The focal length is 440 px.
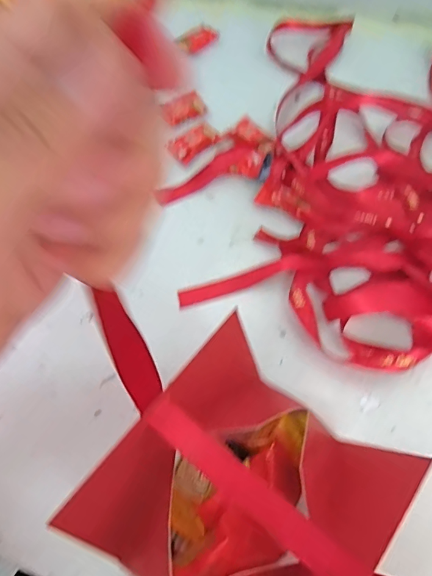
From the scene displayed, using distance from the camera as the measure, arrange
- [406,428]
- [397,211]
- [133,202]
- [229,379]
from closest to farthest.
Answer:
[133,202] → [229,379] → [406,428] → [397,211]

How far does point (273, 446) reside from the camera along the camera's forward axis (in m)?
0.282

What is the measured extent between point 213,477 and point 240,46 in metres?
0.535

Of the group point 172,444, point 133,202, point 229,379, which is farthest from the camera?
point 229,379

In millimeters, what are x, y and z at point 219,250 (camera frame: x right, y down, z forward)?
(4, -35, 414)

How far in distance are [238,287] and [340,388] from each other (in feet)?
0.396

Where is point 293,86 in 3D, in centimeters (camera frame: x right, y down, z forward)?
(9.2, -23.8, 52.0)

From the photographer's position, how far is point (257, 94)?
0.569 m

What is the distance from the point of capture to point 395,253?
0.404 m

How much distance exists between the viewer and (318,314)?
37.1 centimetres

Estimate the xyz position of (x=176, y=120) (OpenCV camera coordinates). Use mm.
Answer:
(-44, -185, 487)

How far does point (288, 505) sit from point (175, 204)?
0.293m

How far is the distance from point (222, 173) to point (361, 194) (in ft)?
0.460

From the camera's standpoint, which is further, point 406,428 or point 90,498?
point 406,428

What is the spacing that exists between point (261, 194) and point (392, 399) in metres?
0.221

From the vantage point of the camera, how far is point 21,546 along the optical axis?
0.986 feet

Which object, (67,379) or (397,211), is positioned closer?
(67,379)

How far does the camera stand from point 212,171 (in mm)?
453

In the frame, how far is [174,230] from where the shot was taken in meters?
0.424

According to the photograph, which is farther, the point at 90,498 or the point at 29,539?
the point at 29,539

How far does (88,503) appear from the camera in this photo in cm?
23.3

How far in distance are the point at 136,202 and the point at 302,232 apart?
1.031ft

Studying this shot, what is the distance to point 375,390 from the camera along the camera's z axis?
34.5 cm
